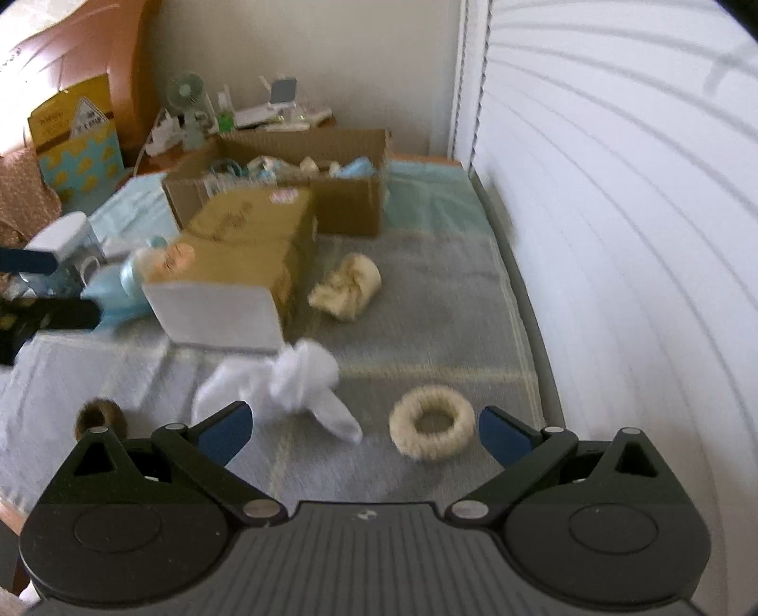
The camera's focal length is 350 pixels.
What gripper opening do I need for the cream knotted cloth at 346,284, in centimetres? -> The width across the cream knotted cloth at 346,284 works out to 3.8 centimetres.
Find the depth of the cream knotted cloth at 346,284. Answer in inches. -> The cream knotted cloth at 346,284 sits 9.6 inches from the camera.
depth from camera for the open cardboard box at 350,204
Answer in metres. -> The open cardboard box at 350,204 is at a depth of 0.296 metres.
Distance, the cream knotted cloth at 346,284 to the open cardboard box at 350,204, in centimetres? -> The vector from the cream knotted cloth at 346,284 to the open cardboard box at 350,204 has a length of 9.3 centimetres.
